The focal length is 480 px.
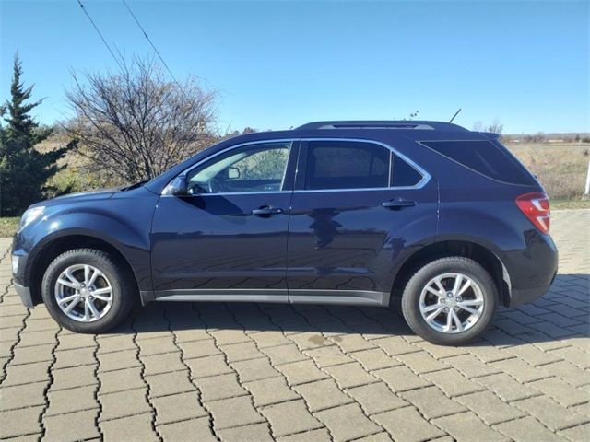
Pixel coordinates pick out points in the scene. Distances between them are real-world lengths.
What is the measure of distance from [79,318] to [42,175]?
11.4 m

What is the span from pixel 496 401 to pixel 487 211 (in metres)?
1.46

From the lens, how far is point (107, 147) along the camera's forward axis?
11883 millimetres

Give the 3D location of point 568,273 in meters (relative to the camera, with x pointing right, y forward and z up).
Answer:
(3.50, 6.20, -0.68)

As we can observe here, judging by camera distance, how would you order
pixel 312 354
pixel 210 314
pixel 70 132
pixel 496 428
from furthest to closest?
pixel 70 132
pixel 210 314
pixel 312 354
pixel 496 428

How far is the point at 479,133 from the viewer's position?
4.11 meters

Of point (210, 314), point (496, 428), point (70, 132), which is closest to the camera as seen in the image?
point (496, 428)

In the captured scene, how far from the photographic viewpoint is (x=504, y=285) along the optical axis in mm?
3955

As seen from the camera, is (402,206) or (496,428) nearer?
(496,428)

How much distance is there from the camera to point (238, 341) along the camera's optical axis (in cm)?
404

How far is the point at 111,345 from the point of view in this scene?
392 cm

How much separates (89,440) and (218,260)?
5.47 ft

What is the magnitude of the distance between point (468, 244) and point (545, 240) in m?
0.59

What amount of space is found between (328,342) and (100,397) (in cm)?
179

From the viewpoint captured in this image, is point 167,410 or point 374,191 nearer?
point 167,410

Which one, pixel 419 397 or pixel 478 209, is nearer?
pixel 419 397

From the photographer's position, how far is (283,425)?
110 inches

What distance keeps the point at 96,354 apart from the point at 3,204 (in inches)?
453

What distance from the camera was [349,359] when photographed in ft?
12.1

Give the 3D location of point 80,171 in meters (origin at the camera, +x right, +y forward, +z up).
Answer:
(-5.82, 13.14, 1.34)

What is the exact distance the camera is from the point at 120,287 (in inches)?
159

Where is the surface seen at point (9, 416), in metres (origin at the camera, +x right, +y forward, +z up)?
(-1.70, 2.89, -1.17)

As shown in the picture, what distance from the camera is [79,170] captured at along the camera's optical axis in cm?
1319
